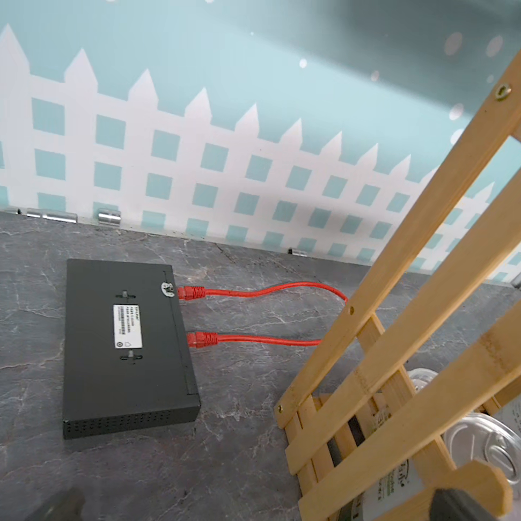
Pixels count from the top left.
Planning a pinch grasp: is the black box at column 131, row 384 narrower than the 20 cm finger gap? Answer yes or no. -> Yes.
